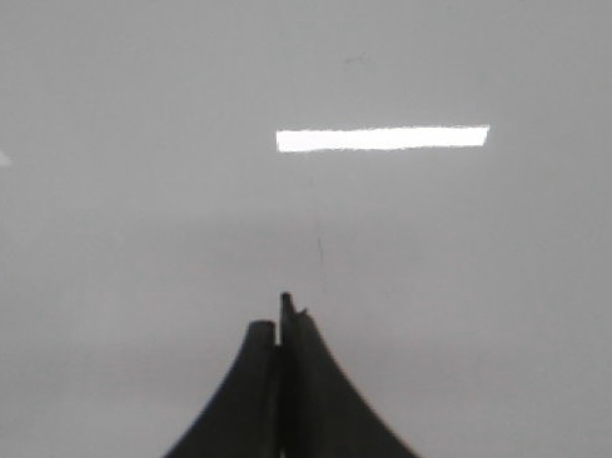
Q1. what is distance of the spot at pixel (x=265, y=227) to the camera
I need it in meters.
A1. Close to 0.315m.

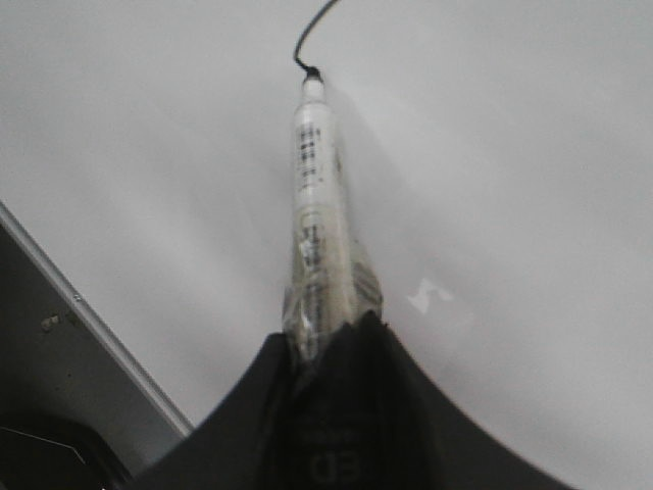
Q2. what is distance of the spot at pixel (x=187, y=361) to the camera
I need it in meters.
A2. Close to 0.276m.

